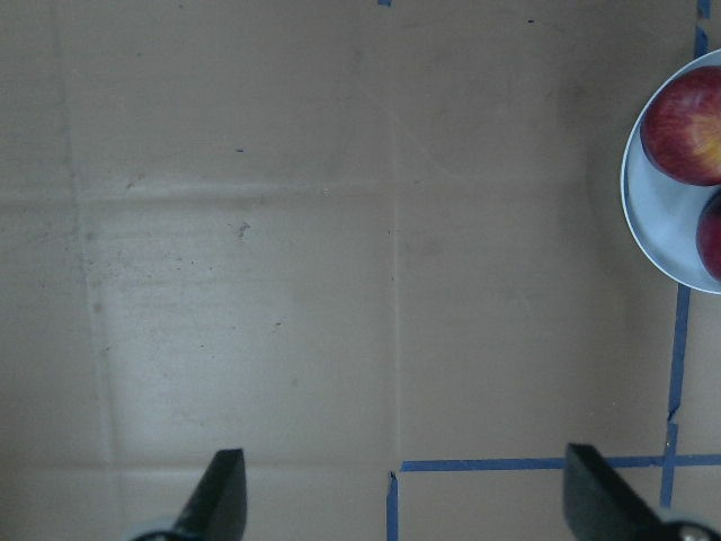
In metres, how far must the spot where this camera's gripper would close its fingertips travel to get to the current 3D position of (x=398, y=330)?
0.270

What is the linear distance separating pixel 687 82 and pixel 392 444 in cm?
34.5

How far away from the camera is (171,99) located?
40.2cm

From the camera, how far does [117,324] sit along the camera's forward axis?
0.432 metres

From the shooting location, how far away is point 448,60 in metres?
0.395

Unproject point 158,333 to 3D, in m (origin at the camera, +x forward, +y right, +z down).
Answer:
(0.432, -0.169, 0.052)

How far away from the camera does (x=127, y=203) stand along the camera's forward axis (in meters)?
0.415

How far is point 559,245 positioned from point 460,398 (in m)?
0.149

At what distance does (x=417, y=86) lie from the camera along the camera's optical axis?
1.307 ft

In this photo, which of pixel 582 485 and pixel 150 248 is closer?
pixel 582 485

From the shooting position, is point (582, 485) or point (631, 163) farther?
point (631, 163)

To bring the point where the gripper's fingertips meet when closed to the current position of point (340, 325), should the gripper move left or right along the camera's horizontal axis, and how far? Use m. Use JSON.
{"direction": "left", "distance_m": 0.030}

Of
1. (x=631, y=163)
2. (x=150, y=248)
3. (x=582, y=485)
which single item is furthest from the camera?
(x=150, y=248)

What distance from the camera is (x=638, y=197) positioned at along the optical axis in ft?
1.319

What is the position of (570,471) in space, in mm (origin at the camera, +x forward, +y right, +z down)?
(140, 56, 54)

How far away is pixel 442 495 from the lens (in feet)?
1.479

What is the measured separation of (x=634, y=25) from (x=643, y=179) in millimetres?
115

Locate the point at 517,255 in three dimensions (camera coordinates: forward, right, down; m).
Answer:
(0.418, 0.123, -0.012)

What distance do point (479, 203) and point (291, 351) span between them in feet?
0.634

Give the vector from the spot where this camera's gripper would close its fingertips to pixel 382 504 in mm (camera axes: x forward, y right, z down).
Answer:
(293, 5, 145)

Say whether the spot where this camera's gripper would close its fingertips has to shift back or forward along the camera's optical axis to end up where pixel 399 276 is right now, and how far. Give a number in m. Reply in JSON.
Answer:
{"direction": "forward", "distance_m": 0.262}

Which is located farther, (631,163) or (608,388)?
(608,388)

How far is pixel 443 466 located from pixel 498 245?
193 mm

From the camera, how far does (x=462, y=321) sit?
0.427 metres

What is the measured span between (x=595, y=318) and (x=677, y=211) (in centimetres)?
10.3

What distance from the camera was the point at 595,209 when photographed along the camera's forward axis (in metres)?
0.411

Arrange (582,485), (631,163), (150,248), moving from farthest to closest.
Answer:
(150,248) > (631,163) > (582,485)
